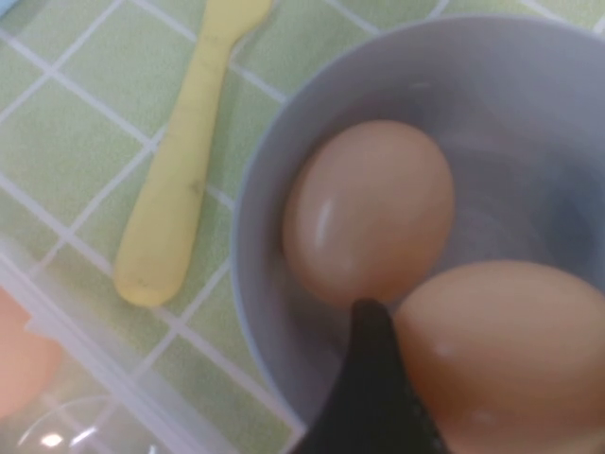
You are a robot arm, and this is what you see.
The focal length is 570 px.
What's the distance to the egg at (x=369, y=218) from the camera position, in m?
0.145
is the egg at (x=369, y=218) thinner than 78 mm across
yep
